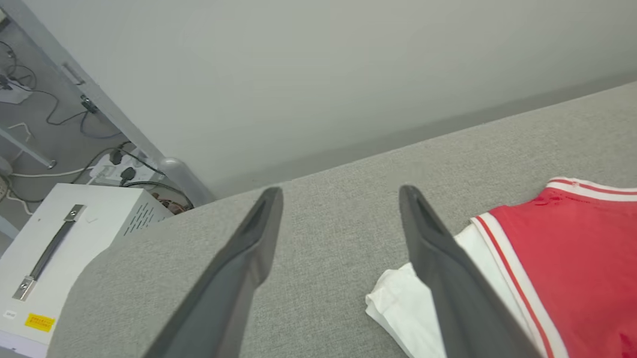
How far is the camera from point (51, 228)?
1.833 feet

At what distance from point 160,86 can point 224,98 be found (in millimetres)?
84

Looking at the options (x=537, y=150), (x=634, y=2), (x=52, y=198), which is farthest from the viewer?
(x=52, y=198)

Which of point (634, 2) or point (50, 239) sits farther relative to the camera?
point (50, 239)

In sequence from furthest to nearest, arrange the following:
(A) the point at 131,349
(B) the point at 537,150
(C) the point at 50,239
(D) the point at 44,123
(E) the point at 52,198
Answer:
(D) the point at 44,123
(E) the point at 52,198
(C) the point at 50,239
(B) the point at 537,150
(A) the point at 131,349

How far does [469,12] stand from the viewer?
1.218ft

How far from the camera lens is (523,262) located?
20.3 cm

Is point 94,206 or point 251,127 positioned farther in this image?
point 94,206

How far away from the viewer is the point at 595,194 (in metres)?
0.22

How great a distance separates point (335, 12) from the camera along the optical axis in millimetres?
351

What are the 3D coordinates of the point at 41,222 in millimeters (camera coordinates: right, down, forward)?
(-543, 85, 574)

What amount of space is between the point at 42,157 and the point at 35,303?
2.048ft

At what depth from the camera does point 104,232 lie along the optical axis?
534 mm

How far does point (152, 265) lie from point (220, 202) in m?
0.09

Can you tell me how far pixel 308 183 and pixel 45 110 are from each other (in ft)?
4.41

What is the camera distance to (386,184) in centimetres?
27.2

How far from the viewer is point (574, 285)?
0.19 metres

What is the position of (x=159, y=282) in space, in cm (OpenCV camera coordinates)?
(-14.1, 9.2, 26.2)

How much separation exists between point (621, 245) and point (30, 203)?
123.1 cm

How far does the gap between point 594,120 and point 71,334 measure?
1.760ft

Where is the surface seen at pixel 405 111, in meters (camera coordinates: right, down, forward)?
(0.150, -0.117, 0.494)

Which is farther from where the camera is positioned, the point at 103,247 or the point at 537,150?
the point at 103,247

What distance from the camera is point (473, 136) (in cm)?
29.5
